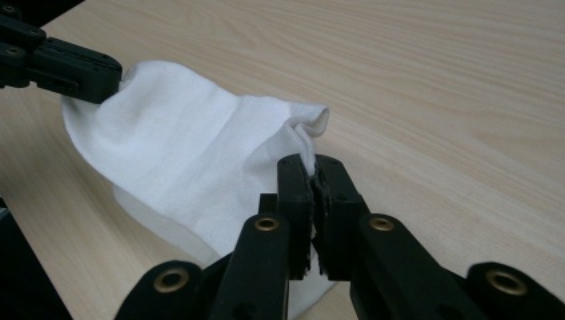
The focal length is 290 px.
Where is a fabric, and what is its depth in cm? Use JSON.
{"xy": [187, 143], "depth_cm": 16.2}
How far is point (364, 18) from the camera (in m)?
0.274
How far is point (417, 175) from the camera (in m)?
0.181
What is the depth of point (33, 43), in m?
0.163
